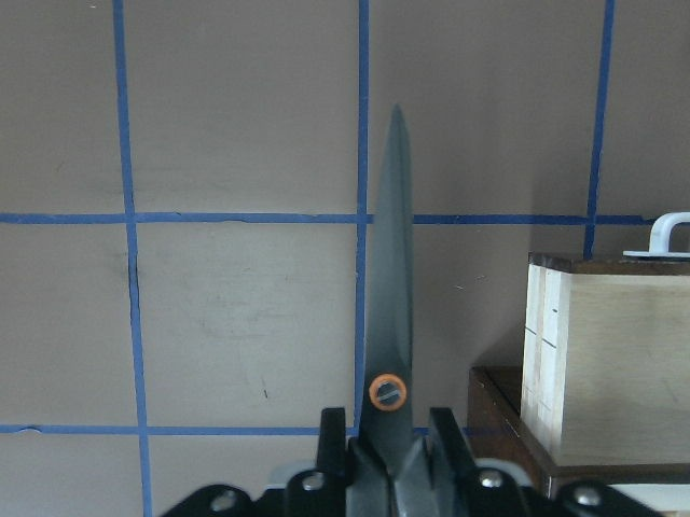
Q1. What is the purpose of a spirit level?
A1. A spirit level is used to check whether a surface is horizontal or vertical.

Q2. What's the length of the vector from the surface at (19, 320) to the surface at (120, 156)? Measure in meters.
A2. Approx. 0.212 meters

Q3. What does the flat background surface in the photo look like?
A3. A tan surface with a blue line grid

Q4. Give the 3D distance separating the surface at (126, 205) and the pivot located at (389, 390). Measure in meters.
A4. Approx. 0.460 meters

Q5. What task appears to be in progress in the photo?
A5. A black gripper appears to be holding a grey, pointed, blade-like tool.

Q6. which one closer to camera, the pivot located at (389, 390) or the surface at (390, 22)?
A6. The pivot located at (389, 390)

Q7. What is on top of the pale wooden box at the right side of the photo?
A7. A white handle

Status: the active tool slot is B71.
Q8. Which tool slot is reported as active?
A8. The active tool slot is B71.

